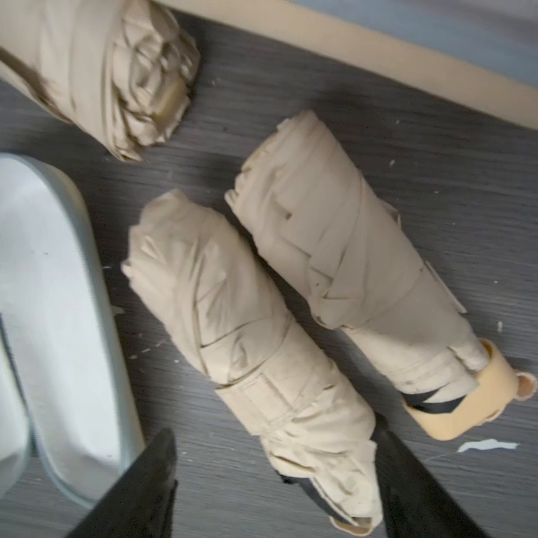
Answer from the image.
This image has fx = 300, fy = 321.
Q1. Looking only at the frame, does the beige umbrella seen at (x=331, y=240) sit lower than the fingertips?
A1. No.

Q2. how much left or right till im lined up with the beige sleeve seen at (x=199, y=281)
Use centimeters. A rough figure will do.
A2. 4 cm left.

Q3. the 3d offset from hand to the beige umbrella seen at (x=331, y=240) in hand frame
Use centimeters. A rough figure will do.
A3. 2 cm right, 5 cm up, 5 cm forward.

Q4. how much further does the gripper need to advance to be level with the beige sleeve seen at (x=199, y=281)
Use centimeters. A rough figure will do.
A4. Approximately 5 cm.

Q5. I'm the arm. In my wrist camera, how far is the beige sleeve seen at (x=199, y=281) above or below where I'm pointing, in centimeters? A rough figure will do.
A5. 3 cm up.

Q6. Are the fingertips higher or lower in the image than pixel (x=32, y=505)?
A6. Higher.

